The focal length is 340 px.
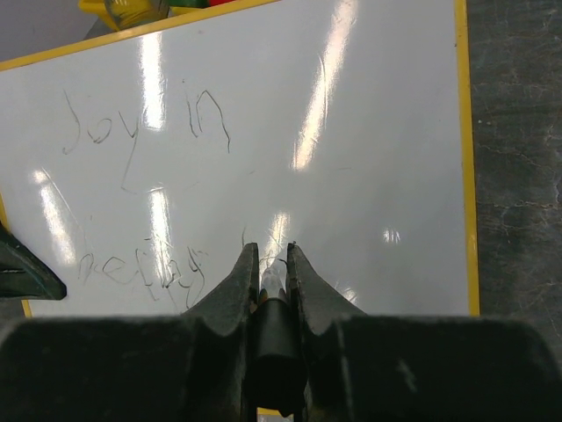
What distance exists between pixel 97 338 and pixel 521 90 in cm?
37.4

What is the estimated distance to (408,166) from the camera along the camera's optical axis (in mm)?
198

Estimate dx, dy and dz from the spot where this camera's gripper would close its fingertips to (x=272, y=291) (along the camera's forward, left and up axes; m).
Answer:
(-0.037, 0.000, -0.008)

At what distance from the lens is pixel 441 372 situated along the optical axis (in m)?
0.03

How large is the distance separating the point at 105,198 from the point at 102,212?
12 millimetres

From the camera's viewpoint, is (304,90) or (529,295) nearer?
(304,90)

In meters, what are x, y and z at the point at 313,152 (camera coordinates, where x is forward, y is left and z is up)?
(0.210, -0.021, 0.036)

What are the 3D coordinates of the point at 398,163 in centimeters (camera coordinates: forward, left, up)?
(19.9, -6.9, 2.8)

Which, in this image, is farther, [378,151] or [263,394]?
[378,151]

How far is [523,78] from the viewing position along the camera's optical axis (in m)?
0.30

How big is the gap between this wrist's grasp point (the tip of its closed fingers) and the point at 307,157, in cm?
8.3

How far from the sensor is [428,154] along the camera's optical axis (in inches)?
7.66

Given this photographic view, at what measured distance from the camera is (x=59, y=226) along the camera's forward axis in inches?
10.56

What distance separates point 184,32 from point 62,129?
0.12 m

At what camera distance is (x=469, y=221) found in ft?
0.65

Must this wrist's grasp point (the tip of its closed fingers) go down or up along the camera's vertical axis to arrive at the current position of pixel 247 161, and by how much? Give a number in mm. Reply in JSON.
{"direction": "up", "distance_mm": 51}

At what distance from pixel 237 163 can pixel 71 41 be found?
2.269ft

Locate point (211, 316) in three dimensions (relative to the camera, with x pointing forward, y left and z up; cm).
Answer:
(7.8, 1.5, -2.4)

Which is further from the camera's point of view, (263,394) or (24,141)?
(24,141)

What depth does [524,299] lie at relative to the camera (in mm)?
244

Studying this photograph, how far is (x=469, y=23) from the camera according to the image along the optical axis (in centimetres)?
34.9

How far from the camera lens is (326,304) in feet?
0.28

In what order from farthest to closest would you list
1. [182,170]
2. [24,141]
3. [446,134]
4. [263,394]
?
[24,141] → [182,170] → [446,134] → [263,394]

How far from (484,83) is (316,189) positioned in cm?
22.4

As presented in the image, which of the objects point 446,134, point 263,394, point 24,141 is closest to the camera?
point 263,394

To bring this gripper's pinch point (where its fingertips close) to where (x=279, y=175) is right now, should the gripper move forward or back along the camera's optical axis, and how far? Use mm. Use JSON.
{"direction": "forward", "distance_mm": 69}

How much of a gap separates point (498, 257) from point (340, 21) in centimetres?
20.6
